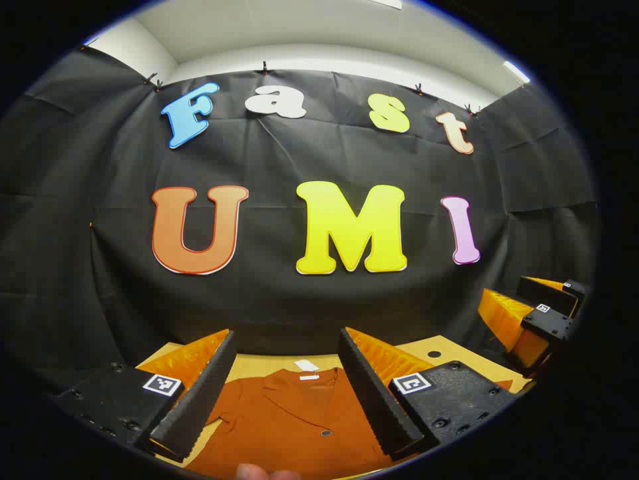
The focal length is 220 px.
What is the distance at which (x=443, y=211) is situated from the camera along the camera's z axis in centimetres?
67.7

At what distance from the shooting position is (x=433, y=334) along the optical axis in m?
0.696

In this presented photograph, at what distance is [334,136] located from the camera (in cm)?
64.1

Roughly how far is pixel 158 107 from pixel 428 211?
116.5 centimetres

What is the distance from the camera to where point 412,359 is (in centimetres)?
9.5

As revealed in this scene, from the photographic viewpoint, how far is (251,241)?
566mm

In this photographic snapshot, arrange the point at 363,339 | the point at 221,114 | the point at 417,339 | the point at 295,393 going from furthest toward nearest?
the point at 417,339 → the point at 221,114 → the point at 295,393 → the point at 363,339

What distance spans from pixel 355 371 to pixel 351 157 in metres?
0.671

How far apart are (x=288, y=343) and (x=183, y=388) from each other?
0.620 meters

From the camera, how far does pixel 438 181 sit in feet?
2.266

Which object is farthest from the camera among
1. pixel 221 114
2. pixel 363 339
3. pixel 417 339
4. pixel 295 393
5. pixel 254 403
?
pixel 417 339

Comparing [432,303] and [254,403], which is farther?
[432,303]

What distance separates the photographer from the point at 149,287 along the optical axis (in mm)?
495

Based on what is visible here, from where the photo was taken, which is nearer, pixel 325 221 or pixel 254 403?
pixel 254 403

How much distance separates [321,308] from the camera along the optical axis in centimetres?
58.6

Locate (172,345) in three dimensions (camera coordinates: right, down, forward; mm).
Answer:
(-506, 432, 534)

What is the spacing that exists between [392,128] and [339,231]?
0.529 metres

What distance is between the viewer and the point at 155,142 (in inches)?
20.82

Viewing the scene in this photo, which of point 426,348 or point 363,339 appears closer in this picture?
point 363,339

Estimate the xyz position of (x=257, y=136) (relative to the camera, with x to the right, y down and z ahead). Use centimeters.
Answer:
(-18.8, -38.5, 59.6)

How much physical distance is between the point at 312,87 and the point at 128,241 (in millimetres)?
940

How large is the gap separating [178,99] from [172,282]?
2.727 feet

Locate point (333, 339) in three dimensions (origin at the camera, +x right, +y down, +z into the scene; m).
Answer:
(0.055, 0.359, 0.613)
